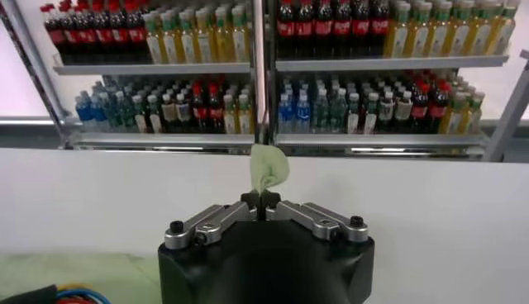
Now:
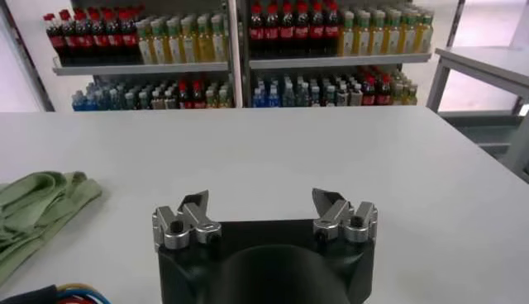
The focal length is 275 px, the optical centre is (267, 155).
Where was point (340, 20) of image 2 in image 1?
[392, 12]
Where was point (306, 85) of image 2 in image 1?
[343, 91]
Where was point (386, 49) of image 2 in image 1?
[448, 49]
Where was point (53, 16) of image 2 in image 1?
[52, 6]
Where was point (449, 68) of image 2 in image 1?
out of view
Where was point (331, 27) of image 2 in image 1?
[380, 22]
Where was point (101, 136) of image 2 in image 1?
[50, 208]
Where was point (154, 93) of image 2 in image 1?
[164, 97]
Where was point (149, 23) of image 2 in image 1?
[159, 15]
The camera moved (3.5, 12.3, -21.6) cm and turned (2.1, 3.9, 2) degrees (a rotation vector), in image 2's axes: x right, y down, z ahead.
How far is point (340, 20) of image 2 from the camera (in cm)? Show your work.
Same point in image 1: (392, 12)
Lens distortion: small
Without the rotation = (392, 12) rotated by (-2.1, -3.9, -2) degrees = (363, 24)
Parallax in x = 363 - 340 = 23 px
Pixels from centre = 363 - 267 = 96 px
Depth = (focal length * move right - pixels from centre * move ahead) / parallax = (275 * 3.5 - 96 * (-21.6)) / 23 = (962.5 - (-2073.6)) / 23 = 3036.1 / 23 = 132.0 cm
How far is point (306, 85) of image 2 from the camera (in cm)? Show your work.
Same point in image 1: (343, 91)
Lens distortion: small
Without the rotation = (343, 91) rotated by (-2.1, -3.9, -2) degrees = (321, 100)
Parallax in x = 321 - 306 = 15 px
Pixels from centre = 321 - 267 = 54 px
Depth = (focal length * move right - pixels from centre * move ahead) / parallax = (275 * 3.5 - 54 * (-21.6)) / 15 = (962.5 - (-1166.4)) / 15 = 2128.9 / 15 = 141.9 cm
